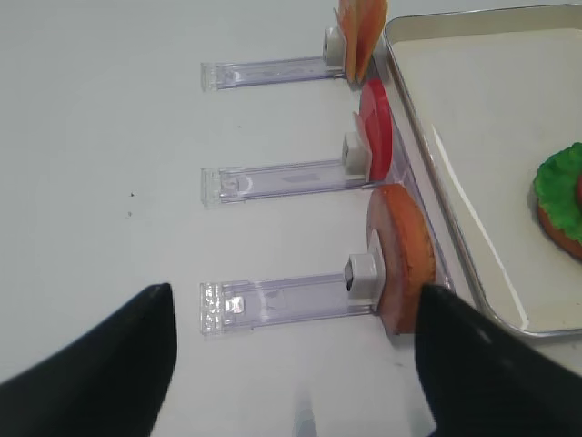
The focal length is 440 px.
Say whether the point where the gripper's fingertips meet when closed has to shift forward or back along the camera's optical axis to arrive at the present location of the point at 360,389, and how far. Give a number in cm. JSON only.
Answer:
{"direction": "forward", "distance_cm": 17.5}

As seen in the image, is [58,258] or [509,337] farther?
[58,258]

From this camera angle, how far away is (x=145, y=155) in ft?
1.380

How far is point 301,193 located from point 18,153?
0.272 meters

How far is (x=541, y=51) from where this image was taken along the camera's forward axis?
483 mm

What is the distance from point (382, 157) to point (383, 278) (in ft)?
0.336

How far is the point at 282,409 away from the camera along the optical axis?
0.291m

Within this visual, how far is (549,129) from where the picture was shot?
0.422 meters

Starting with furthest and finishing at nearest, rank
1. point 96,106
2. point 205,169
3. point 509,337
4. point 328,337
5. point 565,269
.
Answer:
point 96,106 > point 205,169 > point 565,269 > point 328,337 > point 509,337

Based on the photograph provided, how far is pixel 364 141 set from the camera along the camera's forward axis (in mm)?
359

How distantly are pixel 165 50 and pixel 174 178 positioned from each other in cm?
19.2

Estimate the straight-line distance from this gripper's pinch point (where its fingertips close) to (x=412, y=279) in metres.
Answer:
0.142

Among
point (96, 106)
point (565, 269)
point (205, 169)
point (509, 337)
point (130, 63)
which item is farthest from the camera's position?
point (130, 63)

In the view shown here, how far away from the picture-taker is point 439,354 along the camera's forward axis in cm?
10.2

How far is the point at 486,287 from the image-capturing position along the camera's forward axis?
33.7 centimetres

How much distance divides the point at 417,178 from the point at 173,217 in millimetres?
216

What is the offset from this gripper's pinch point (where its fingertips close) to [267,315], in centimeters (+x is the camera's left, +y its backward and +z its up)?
(1.9, -20.6, -5.8)

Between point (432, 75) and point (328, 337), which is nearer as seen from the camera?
point (328, 337)

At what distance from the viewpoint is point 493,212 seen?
37.4 centimetres

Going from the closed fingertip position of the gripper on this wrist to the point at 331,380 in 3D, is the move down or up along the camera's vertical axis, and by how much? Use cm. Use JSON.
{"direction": "down", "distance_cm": 9.4}

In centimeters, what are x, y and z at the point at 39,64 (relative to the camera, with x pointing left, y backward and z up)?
(28.2, -50.3, 15.0)

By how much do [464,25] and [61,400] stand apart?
538 millimetres

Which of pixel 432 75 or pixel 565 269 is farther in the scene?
pixel 432 75

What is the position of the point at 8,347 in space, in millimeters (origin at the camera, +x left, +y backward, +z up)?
(202, -319, -106)

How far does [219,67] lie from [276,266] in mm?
254

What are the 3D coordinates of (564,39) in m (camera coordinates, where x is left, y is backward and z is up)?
(-0.298, -0.491, 0.174)

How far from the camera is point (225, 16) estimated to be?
552 mm
